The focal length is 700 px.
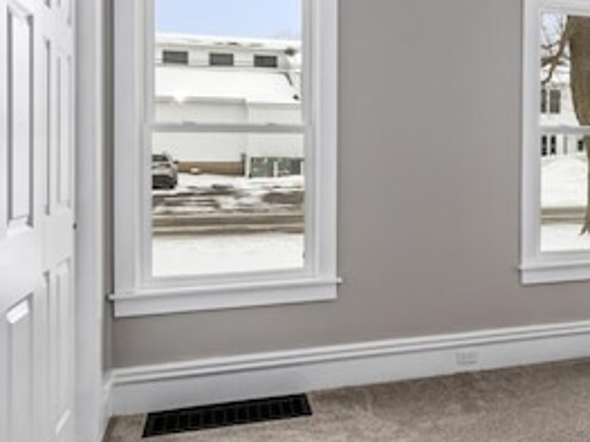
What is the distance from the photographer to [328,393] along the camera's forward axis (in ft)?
12.0

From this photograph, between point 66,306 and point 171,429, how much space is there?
83 cm

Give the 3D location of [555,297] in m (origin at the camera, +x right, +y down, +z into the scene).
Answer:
(1.53, 0.45, 3.93)

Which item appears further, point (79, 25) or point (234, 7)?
point (234, 7)

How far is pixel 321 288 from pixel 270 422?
0.72m

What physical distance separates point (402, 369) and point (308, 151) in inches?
50.3

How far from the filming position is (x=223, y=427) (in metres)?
3.34

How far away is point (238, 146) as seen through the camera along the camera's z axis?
3.71m

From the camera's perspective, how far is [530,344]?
3903mm

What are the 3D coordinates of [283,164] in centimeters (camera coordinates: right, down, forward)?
(-4, -30, 374)

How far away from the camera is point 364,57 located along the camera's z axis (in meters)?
3.65

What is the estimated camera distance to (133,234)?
357 centimetres

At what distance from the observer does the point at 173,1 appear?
3.62m

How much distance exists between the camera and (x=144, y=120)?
11.8 feet

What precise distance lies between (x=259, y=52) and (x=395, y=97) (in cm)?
74

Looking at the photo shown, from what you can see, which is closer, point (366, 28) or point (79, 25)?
point (79, 25)

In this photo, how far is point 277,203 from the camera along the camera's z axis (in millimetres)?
3769

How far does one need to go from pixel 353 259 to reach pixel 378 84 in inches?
36.8

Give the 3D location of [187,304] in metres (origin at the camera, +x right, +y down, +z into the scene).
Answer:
(-0.49, 0.40, 3.61)

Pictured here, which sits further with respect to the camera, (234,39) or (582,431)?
(234,39)

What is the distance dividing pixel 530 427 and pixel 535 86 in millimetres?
1904
